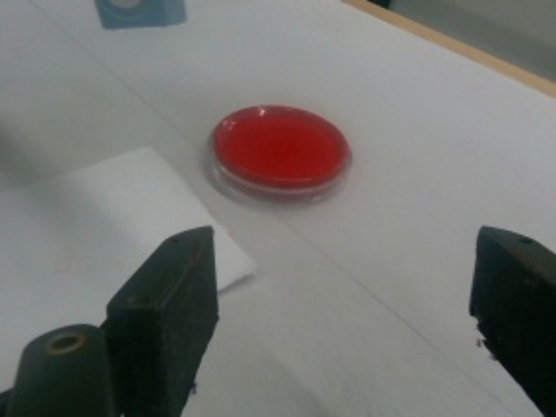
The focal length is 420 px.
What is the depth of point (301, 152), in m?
0.232
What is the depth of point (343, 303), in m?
0.179
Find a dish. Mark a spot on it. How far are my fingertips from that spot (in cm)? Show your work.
Where the fingertips would meet: pixel (340, 256), depth ≈ 11.2 cm
Dish: pixel (279, 148), depth ≈ 23.1 cm
Forward = object depth − fingertip depth = 23.1 − 11.2 = 11.9 cm
Right of the fingertips ≈ -2.4 cm
Down from the fingertips ≈ -5.2 cm
Total distance = √(forward² + right² + down²) = √(11.9² + (-2.4)² + (-5.2)²) = 13.2 cm
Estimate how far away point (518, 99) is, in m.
0.349
